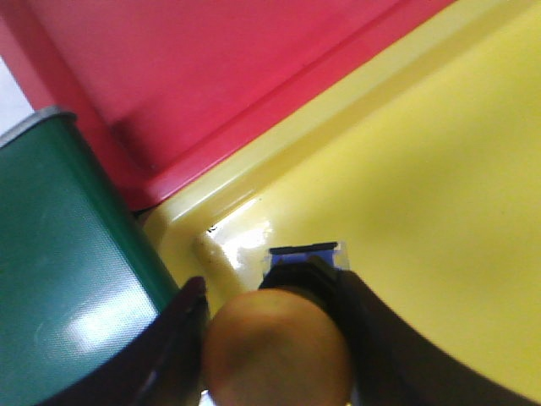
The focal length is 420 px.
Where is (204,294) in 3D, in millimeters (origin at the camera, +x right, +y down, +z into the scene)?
(-16, 25, 103)

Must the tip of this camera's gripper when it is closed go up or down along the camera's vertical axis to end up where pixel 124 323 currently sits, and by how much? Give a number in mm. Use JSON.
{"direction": "down", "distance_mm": 29}

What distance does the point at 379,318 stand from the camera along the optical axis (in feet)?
0.284

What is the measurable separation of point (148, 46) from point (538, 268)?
0.276 meters

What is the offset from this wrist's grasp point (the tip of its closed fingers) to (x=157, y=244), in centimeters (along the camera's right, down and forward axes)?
(-6.4, -0.3, 11.5)

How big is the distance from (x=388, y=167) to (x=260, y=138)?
0.083m

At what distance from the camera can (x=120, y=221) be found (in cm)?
20.2

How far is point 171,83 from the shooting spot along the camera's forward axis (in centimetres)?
27.0

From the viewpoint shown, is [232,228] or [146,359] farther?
[232,228]

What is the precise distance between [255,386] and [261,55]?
21.8 cm

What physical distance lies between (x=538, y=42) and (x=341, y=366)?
25.3 cm

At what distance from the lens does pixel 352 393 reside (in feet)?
0.312

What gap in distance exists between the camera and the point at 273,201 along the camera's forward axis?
0.262m

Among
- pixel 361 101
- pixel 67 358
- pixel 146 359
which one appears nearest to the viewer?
pixel 146 359

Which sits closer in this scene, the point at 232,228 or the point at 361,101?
the point at 361,101

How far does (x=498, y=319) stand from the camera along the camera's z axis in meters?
0.247

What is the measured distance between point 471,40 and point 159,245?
0.713ft

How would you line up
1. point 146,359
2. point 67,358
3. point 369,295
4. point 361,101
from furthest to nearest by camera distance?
1. point 361,101
2. point 67,358
3. point 369,295
4. point 146,359

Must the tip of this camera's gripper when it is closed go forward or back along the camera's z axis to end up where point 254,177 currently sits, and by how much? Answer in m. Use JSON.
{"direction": "forward", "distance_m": 0.126}

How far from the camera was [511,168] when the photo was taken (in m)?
0.250

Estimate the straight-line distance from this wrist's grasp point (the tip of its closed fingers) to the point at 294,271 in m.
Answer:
0.012

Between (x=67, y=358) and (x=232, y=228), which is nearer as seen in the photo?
(x=67, y=358)

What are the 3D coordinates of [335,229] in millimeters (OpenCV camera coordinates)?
(41, 23, 258)

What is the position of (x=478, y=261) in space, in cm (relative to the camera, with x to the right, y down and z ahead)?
(12.5, 4.1, 24.9)

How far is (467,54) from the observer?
254mm

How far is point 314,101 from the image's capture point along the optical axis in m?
0.234

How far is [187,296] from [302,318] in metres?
0.028
